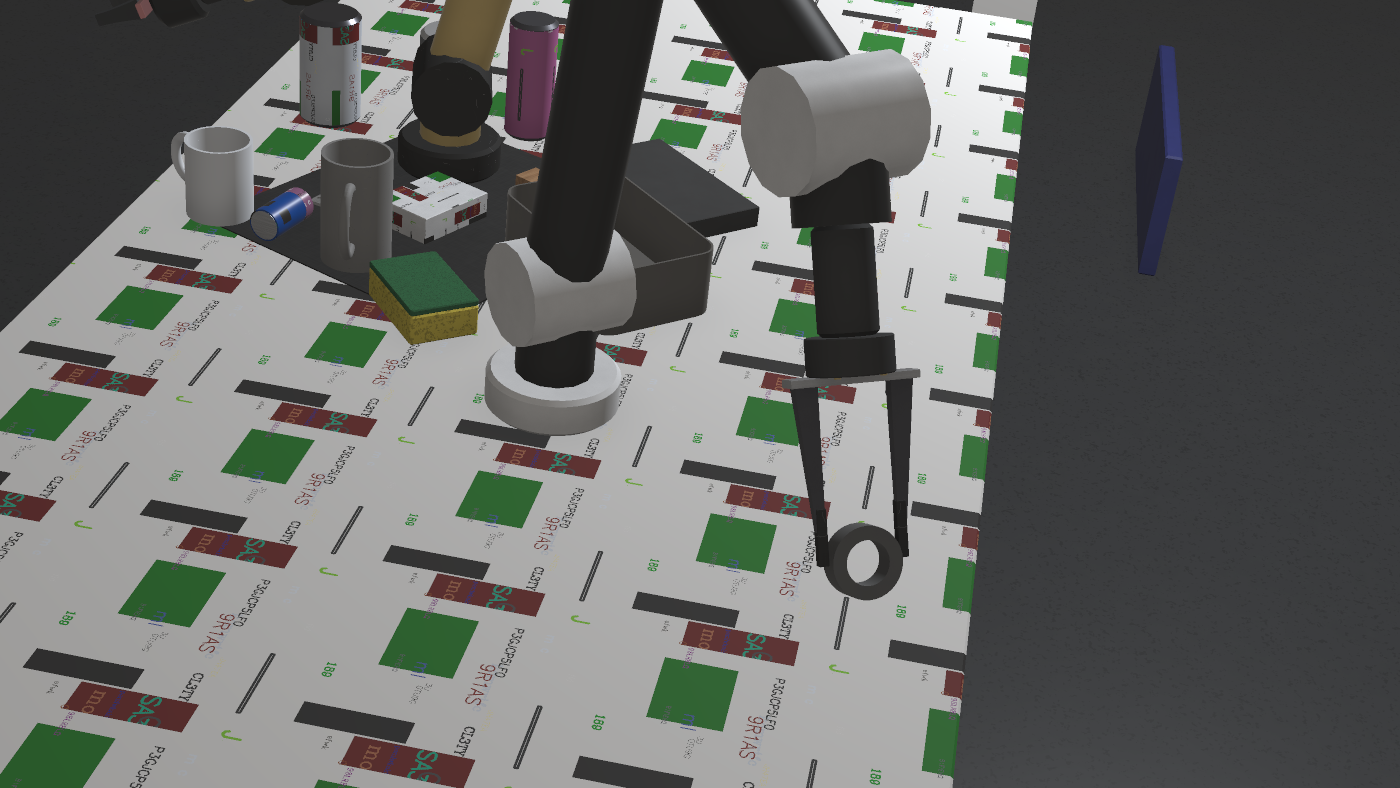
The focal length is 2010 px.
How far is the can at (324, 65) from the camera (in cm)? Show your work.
Real size: about 6.4 cm
Endpoints: (300, 65), (360, 65)
Size in the image = 360 - 300 = 60 px
Depth = focal length * real size / size in the image = 2010 * 6.4 / 60 = 214.4 cm
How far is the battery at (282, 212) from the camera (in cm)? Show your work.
Real size: about 6.7 cm
Endpoints: (253, 231), (309, 196)
Size in the image = sqrt((309 - 253)^2 + (231 - 196)^2) = 66 px
Depth = focal length * real size / size in the image = 2010 * 6.7 / 66 = 204.0 cm
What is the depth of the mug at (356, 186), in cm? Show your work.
Real size: about 12.8 cm
Endpoints: (356, 272), (357, 138)
Size in the image = sqrt((357 - 356)^2 + (272 - 138)^2) = 134 px
Depth = focal length * real size / size in the image = 2010 * 12.8 / 134 = 192.0 cm
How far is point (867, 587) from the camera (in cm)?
138.7
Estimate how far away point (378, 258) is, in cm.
191.6
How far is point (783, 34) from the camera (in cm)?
135.5
